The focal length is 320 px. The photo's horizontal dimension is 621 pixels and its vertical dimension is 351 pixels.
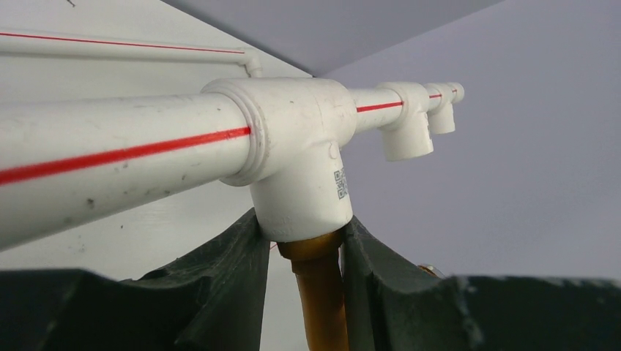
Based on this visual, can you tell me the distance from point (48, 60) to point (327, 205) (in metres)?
0.453

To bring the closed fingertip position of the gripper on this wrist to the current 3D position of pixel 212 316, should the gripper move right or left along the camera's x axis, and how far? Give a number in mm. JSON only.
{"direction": "left", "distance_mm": 18}

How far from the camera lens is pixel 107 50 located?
0.441 metres

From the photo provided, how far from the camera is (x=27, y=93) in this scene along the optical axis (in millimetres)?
363

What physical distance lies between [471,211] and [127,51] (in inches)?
28.27

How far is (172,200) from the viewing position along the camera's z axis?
1.598 ft

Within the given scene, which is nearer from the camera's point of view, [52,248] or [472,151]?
[52,248]

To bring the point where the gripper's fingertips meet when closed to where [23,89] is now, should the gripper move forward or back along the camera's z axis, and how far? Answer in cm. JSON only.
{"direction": "forward", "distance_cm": 21.1}

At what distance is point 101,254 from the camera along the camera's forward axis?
39.5cm

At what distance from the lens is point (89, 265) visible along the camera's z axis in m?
0.383

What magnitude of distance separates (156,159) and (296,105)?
51 mm

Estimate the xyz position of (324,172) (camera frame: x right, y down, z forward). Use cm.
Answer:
(0.3, -0.2, 11.5)

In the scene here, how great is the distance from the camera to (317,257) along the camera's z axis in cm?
12.1

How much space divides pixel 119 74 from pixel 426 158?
63.8 centimetres

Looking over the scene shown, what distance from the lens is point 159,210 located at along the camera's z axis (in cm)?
46.6

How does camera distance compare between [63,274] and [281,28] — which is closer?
[63,274]

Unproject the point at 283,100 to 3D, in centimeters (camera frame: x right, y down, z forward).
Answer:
(-1.0, -2.6, 10.4)

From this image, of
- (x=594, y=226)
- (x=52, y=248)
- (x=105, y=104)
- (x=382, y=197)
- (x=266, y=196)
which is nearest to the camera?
(x=105, y=104)

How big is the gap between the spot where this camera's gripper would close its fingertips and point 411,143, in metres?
0.113

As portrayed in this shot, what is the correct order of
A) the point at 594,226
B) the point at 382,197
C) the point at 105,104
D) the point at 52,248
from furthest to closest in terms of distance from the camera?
the point at 382,197
the point at 594,226
the point at 52,248
the point at 105,104

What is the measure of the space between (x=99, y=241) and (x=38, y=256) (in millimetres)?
61

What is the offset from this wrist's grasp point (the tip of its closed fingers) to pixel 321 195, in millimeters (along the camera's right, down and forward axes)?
(7, -11, -35)

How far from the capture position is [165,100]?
0.270ft

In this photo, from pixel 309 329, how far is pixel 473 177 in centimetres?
67.4

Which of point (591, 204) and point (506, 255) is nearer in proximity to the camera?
point (591, 204)

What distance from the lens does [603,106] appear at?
0.581 metres

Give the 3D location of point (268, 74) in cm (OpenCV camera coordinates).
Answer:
(-10.6, -24.1, 72.7)
